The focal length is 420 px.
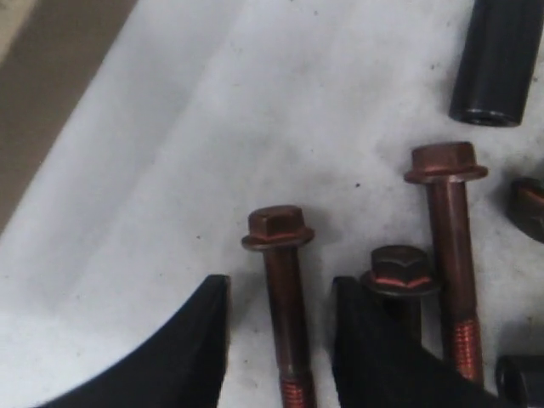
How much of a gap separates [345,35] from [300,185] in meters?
0.044

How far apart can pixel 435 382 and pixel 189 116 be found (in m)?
0.092

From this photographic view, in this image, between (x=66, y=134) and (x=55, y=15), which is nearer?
(x=55, y=15)

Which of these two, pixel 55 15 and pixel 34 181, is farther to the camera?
pixel 34 181

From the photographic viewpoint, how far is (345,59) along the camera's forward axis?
0.392 ft

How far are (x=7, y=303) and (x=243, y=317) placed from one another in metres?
0.074

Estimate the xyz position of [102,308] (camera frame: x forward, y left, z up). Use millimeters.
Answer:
(129, 52, -37)

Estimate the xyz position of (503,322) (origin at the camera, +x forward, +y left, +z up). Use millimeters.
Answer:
(121, -66, -39)

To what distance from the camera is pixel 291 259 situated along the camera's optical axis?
115 millimetres

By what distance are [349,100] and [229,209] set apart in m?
0.047

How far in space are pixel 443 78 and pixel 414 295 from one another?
6.0cm

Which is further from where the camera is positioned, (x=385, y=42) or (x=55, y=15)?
(x=385, y=42)

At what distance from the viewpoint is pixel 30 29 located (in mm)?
92

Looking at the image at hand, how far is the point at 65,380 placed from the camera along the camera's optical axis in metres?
0.132

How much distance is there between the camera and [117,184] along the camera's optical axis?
126 mm

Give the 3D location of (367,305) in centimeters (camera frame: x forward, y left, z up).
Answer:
(10.0, -2.2, -2.8)

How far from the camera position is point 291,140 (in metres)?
0.122

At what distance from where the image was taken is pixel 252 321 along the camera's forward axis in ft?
0.415

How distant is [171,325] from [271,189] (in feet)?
0.165

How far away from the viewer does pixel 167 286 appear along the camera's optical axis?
0.418 feet

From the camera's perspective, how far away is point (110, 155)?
12.6cm
